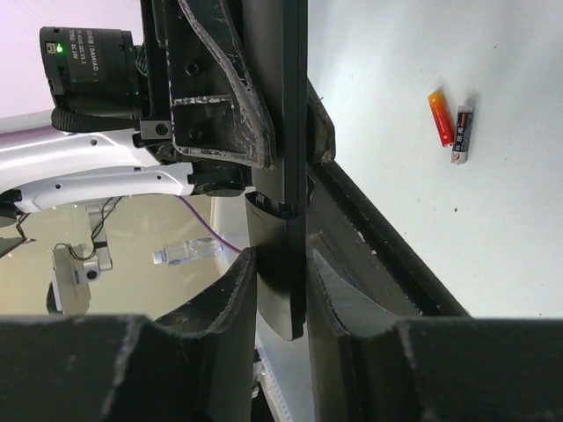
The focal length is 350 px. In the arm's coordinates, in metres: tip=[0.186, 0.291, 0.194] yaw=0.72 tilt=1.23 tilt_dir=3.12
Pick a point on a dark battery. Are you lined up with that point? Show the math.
Dark battery: at (460, 149)
Where the gripper would land if lowered straight down: (529, 213)
Offset right in the picture ≈ -0.047 m
Offset up in the picture ≈ 0.042 m
Picture right, in the arm's axes = (cos(yaw), sin(yaw)) = (cos(0.72), sin(0.72)) = (0.752, 0.659)
Picture up, in the arm's axes = (-sin(yaw), cos(yaw)) = (-0.659, 0.752)
Move = offset right × picture right + offset up × picture up = -0.047 × (0.752, 0.659) + 0.042 × (-0.659, 0.752) = (-0.063, 0.001) m
New position = tip + move = (0.186, 0.291) + (-0.063, 0.001) = (0.123, 0.292) m
Distance to move = √((-0.063)² + 0.001²) = 0.063 m
Lined up (within 0.02 m)? 0.063 ≥ 0.02, so no
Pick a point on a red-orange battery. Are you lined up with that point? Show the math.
Red-orange battery: at (436, 100)
Where the gripper would land if lowered straight down: (529, 213)
Offset right in the picture ≈ -0.070 m
Offset up in the picture ≈ 0.078 m
Picture right, in the arm's axes = (cos(yaw), sin(yaw)) = (cos(0.72), sin(0.72)) = (0.752, 0.659)
Picture up, in the arm's axes = (-sin(yaw), cos(yaw)) = (-0.659, 0.752)
Move = offset right × picture right + offset up × picture up = -0.070 × (0.752, 0.659) + 0.078 × (-0.659, 0.752) = (-0.104, 0.013) m
New position = tip + move = (0.186, 0.291) + (-0.104, 0.013) = (0.082, 0.304) m
Distance to move = √((-0.104)² + 0.013²) = 0.105 m
Lined up (within 0.02 m)? 0.105 ≥ 0.02, so no
